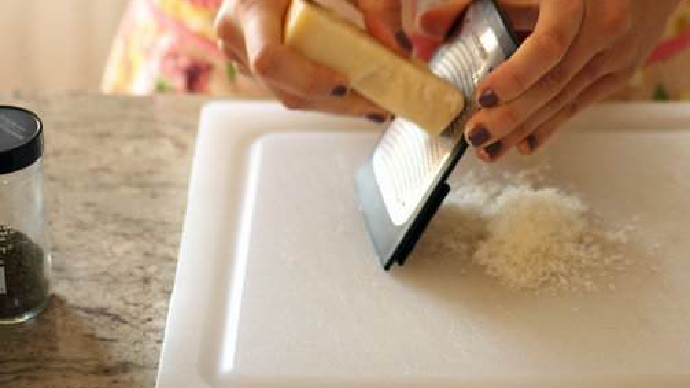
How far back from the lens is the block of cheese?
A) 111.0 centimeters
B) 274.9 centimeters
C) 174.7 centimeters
A) 111.0 centimeters
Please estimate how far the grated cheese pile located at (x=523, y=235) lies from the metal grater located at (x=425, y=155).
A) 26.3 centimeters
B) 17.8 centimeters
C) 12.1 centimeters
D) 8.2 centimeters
D) 8.2 centimeters
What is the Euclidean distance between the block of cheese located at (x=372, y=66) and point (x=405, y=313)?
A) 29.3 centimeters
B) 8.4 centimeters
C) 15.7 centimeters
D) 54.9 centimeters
C) 15.7 centimeters
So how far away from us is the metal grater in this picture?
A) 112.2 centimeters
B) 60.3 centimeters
A) 112.2 centimeters
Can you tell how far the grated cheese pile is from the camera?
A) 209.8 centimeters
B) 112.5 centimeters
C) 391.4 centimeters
B) 112.5 centimeters
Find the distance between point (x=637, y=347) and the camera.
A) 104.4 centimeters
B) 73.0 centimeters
A) 104.4 centimeters
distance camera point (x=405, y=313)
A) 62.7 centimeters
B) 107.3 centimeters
B) 107.3 centimeters
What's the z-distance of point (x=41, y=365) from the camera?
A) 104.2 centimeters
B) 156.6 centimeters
A) 104.2 centimeters
